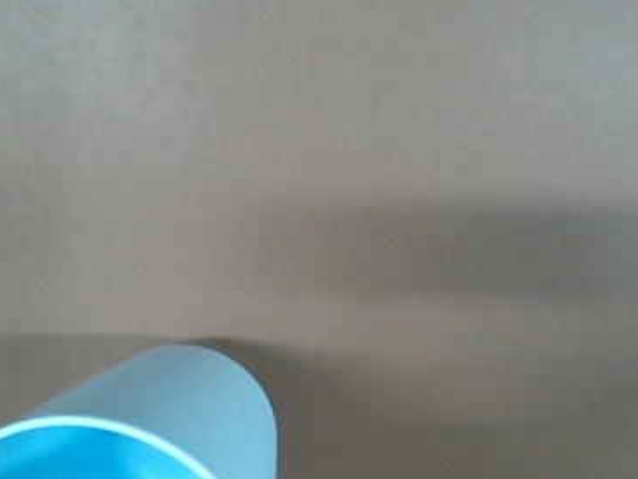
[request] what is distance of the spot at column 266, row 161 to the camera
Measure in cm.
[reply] 21.4 centimetres
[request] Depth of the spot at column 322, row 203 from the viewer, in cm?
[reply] 21.7 centimetres
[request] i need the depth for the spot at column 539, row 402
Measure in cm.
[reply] 23.2 centimetres
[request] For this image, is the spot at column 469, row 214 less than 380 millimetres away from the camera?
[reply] yes
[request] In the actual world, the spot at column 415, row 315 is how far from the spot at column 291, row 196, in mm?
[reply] 57 millimetres
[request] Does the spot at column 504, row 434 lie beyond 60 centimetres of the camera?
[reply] no
